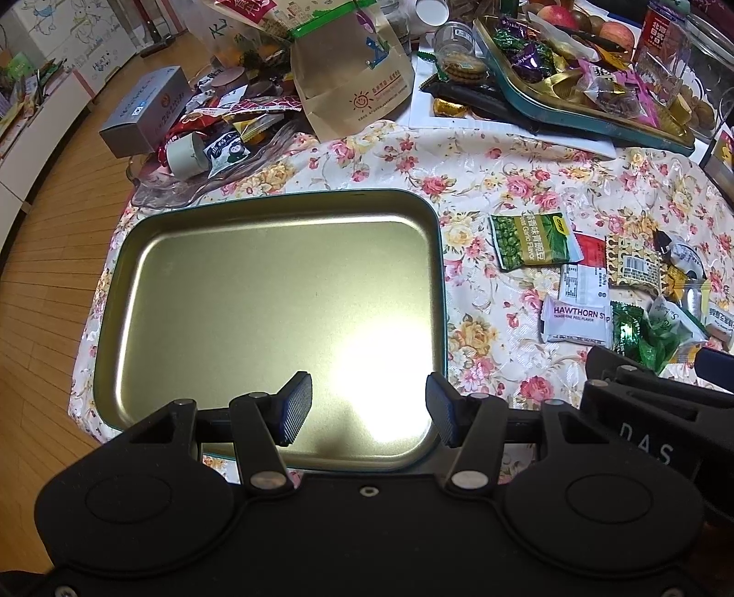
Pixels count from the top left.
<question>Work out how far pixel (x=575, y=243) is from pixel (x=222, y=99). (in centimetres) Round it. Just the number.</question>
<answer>42</answer>
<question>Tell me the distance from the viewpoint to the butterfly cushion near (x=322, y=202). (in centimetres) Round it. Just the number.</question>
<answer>butterfly cushion not found</answer>
